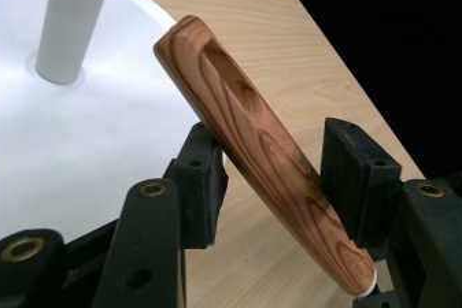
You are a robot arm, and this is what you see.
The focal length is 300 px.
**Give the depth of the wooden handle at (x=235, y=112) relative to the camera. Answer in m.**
0.088 m from the camera.

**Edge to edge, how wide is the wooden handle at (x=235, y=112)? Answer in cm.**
My estimate is 1.9 cm.

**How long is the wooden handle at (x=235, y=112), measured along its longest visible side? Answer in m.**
Looks like 0.104 m.

